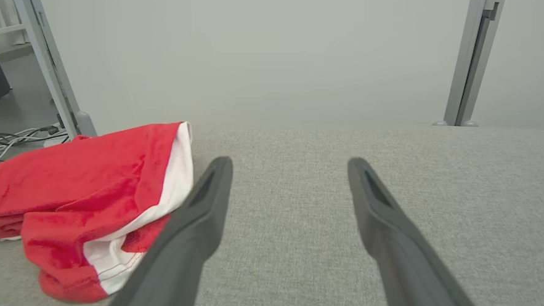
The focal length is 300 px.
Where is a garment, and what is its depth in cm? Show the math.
Pixel: (84, 195)
Opposite edges: (26, 256), (145, 125)
Size in the image = sqrt((145 - 26)^2 + (256 - 125)^2) = 177 px
Real size: about 16.0 cm
Distance = focal length * real size / size in the image = 300 * 16.0 / 177 = 27.1 cm
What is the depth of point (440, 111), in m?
0.696
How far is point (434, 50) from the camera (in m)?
0.633
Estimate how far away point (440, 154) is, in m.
0.344
